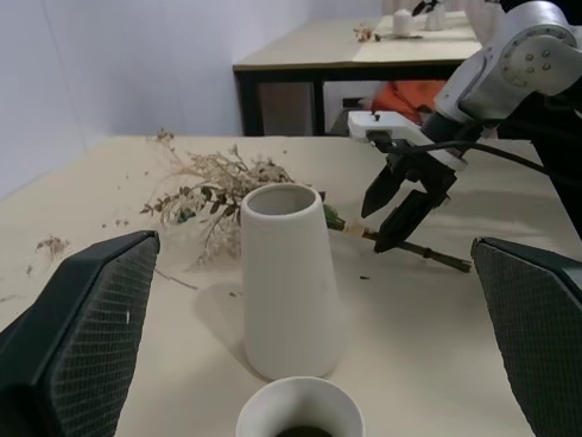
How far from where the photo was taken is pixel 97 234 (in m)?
0.575

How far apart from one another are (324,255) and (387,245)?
0.151m

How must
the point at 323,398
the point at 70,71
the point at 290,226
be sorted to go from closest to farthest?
the point at 323,398
the point at 290,226
the point at 70,71

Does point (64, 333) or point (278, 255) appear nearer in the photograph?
point (64, 333)

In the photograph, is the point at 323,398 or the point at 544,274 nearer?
the point at 544,274

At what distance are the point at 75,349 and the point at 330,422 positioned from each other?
15.0cm

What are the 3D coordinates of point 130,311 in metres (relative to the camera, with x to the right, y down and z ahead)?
(-0.029, 0.017, 0.085)

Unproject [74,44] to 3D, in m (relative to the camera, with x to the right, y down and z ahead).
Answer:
(-0.359, -0.290, 0.769)

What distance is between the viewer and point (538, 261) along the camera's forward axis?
8.3 cm

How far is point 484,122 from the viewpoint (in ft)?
1.373

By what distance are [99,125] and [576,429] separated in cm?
87.1

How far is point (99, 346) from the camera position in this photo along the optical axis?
71mm

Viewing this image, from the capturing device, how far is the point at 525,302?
8.4 cm

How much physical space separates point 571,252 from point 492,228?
0.081 metres

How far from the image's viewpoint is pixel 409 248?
0.459m

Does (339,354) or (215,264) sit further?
(215,264)

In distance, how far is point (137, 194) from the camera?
0.684m

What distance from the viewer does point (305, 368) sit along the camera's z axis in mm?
335

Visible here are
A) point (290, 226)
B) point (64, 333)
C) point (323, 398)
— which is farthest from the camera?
point (290, 226)

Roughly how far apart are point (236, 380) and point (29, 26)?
0.643 metres

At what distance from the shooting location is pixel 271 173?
51.8cm

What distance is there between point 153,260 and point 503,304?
0.073 metres

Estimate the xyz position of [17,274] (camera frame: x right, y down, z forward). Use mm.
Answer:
(-301, 62, 509)
